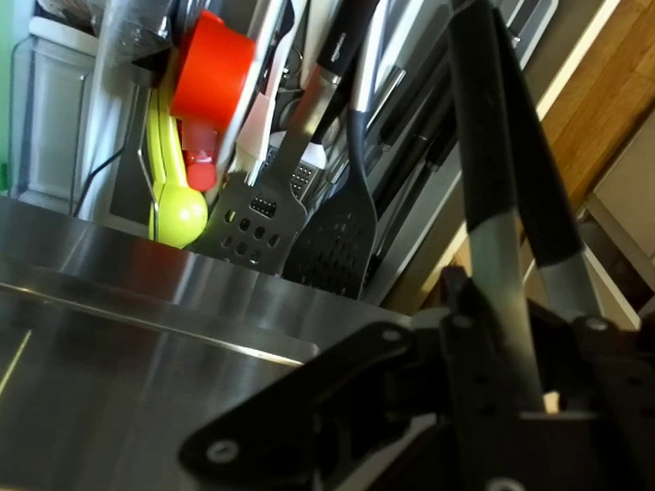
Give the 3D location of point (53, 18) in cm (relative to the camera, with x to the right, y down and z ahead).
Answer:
(-23.0, -19.3, 45.6)

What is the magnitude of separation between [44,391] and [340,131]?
33.9 cm

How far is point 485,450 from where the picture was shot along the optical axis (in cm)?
7.4

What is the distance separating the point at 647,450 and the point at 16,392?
250 millimetres

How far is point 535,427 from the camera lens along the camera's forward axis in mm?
89

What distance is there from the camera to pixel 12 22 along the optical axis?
1.445 feet

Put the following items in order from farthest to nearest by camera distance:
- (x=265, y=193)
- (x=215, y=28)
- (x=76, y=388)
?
(x=265, y=193) → (x=215, y=28) → (x=76, y=388)

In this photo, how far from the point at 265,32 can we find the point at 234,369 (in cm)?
29.6

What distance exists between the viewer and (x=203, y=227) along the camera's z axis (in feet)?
1.752

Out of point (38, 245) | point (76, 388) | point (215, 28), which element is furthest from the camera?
point (215, 28)

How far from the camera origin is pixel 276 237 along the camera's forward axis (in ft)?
1.765

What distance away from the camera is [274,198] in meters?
0.517

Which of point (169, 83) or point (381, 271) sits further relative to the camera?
point (381, 271)

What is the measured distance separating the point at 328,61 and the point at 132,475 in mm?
342

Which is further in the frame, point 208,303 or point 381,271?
point 381,271

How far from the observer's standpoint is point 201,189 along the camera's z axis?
1.704 ft

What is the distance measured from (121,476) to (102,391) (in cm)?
4.3

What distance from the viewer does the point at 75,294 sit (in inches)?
11.07

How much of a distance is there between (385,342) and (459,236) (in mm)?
418

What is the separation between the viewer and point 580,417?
0.283 ft

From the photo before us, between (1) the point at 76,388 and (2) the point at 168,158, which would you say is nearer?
(1) the point at 76,388

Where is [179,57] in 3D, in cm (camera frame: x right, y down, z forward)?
(-12.2, -15.8, 43.9)

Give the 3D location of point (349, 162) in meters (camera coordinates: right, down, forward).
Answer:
(0.022, -0.081, 0.494)
